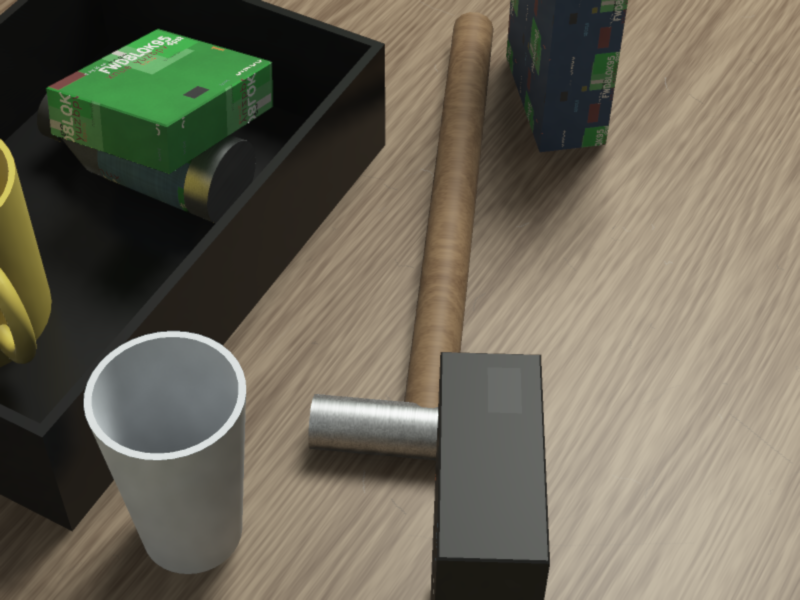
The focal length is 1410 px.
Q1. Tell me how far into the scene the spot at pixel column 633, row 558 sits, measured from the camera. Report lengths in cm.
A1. 65

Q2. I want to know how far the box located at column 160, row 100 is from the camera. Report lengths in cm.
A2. 72

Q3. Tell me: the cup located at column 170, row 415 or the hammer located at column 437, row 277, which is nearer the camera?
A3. cup

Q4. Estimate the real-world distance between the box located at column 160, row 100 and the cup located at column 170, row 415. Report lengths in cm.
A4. 18

